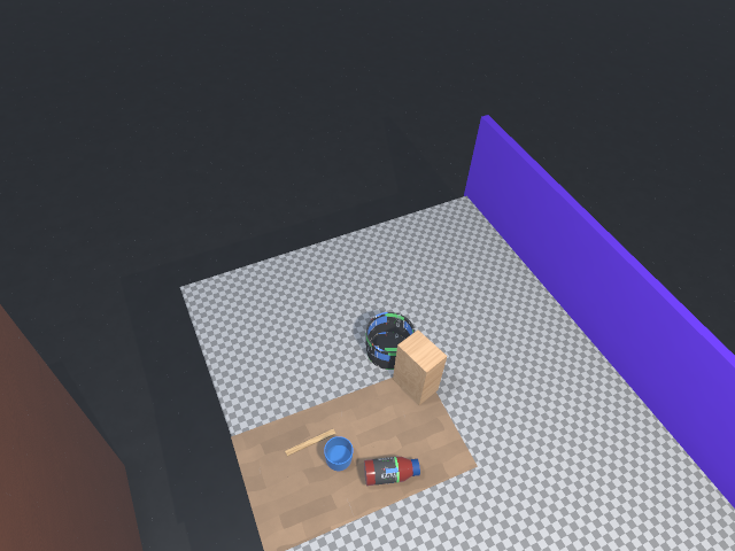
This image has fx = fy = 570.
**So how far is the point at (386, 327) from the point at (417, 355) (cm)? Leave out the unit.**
18.7

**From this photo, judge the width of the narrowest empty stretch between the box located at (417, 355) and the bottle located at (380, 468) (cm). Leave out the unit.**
12.1

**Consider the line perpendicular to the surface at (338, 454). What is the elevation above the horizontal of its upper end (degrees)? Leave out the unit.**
90

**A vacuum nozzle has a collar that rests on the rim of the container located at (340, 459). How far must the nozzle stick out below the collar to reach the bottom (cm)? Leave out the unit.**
3.2

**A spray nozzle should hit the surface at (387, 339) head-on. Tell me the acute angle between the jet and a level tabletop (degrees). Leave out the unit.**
90

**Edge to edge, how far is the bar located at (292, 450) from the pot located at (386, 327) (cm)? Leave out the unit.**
16.7

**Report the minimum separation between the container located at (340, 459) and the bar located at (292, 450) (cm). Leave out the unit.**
2.2

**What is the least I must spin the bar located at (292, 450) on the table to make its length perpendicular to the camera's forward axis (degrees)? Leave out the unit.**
27

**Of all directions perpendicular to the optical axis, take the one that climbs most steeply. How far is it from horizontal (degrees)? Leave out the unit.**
40

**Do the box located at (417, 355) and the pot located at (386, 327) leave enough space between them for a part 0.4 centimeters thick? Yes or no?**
Yes.

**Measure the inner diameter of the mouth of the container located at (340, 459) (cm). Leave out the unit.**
5.0

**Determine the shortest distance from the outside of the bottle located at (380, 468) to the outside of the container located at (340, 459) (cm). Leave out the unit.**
2.3

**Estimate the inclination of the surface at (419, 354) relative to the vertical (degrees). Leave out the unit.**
89

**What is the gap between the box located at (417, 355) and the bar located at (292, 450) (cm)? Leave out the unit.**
16.4

